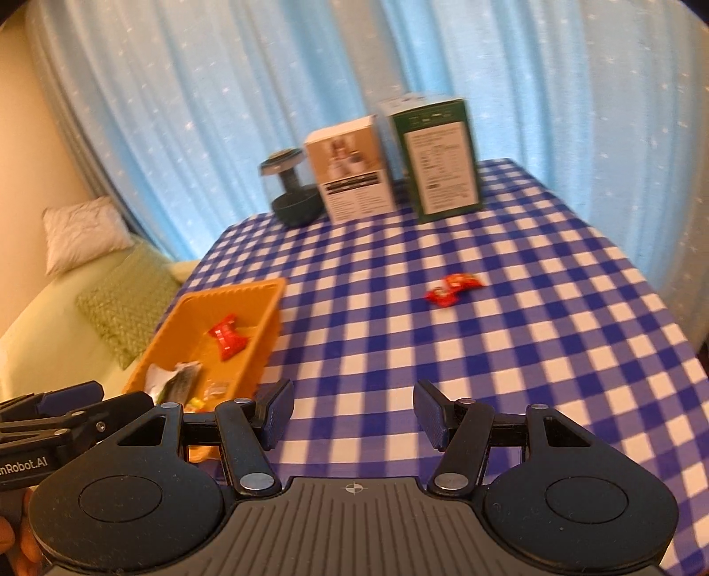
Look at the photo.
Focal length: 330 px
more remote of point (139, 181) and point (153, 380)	point (139, 181)
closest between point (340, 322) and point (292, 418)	point (292, 418)
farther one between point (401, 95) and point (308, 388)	point (401, 95)
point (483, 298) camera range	0.39m
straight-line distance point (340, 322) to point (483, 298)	0.19m
